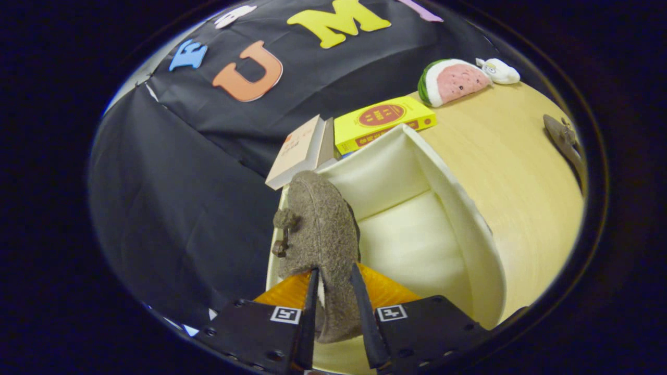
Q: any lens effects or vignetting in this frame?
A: Yes, it's a fisheye view with strong curved distortion and black corners around the image circle.
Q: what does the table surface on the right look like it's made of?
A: Light-colored wood
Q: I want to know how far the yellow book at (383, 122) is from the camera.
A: Maybe 14.5 inches.
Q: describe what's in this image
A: A gripper holds a fuzzy grey-brown shoe-like item over a cream open bin, with books, a watermelon-slice plush and colorful letters on black cloth beyond it.
